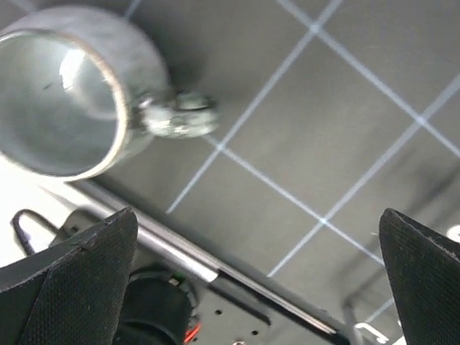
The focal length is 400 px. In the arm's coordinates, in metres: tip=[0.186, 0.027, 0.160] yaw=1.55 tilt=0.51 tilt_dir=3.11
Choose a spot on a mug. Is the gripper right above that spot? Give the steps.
Mug: at (69, 92)
Going straight down, the gripper lands at: (259, 122)
Error right in the image ≈ -0.137 m
Error up in the image ≈ 0.023 m
Image right, in the arm's axes = (cos(yaw), sin(yaw)) = (cos(1.55), sin(1.55)) = (0.021, 1.000)
Image up, in the arm's axes = (-sin(yaw), cos(yaw)) = (-1.000, 0.021)
Move = error right × image right + error up × image up = -0.137 × (0.021, 1.000) + 0.023 × (-1.000, 0.021) = (-0.026, -0.137) m
New position = tip + move = (0.186, 0.027) + (-0.026, -0.137) = (0.160, -0.110) m
Distance to move = √((-0.026)² + (-0.137)²) = 0.139 m
Lined up (within 0.02 m)? 0.139 ≥ 0.02, so no
